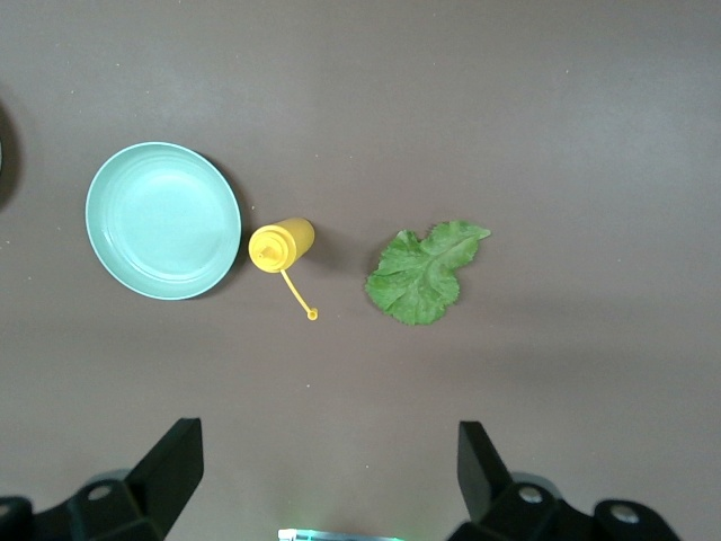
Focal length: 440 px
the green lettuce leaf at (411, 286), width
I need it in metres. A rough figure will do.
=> 0.10 m.
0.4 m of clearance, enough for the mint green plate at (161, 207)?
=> Yes.
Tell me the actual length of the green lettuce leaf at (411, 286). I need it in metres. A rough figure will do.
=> 0.14 m.
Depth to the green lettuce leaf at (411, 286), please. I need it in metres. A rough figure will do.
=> 0.57 m.
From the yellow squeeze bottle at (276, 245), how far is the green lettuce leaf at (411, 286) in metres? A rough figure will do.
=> 0.21 m.
